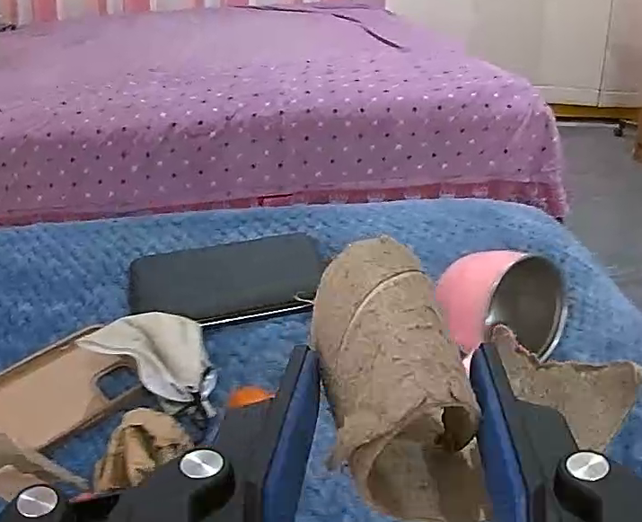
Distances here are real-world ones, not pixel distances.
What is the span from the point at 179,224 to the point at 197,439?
23.6 centimetres

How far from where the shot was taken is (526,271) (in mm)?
345

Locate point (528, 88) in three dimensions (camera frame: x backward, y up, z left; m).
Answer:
(-1.098, 0.372, -0.443)

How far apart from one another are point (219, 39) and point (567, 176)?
1.354 m

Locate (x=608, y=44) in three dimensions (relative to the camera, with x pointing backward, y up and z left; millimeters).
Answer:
(-2408, 1104, -1449)

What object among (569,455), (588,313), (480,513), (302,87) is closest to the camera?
(569,455)

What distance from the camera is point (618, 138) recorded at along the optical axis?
7.839 ft

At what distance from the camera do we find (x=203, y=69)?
1164 mm

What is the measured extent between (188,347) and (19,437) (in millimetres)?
127

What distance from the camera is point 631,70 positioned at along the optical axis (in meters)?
2.488

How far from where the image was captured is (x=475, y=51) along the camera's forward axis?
92.48 inches

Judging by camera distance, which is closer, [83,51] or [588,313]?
[588,313]

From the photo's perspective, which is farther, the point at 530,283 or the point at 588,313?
the point at 588,313

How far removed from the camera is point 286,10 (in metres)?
2.283

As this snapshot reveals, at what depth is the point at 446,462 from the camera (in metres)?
0.120

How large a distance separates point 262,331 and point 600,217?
1.592 meters

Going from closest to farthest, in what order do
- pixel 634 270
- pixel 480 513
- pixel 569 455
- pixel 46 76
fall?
pixel 569 455
pixel 480 513
pixel 46 76
pixel 634 270

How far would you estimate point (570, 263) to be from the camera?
0.448 meters

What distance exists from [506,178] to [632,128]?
198.8 cm

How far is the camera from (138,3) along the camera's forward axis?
2.545 meters

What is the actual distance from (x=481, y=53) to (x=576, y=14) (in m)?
0.552

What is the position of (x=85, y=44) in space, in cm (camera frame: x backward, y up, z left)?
(-160.7, 68.5, 78.9)

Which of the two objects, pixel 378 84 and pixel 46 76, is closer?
pixel 378 84
